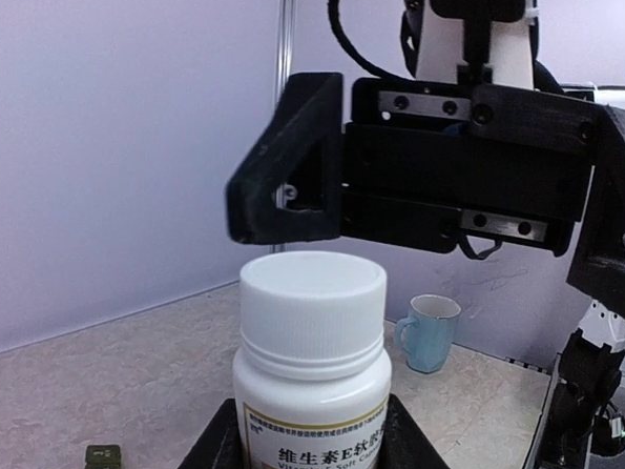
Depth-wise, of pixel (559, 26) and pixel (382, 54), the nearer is pixel (559, 26).
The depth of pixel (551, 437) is 37.3 centimetres.
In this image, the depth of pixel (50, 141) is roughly 51.3 centimetres.
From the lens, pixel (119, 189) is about 63.9 centimetres away.
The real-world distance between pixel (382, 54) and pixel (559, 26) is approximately 37.4 centimetres.
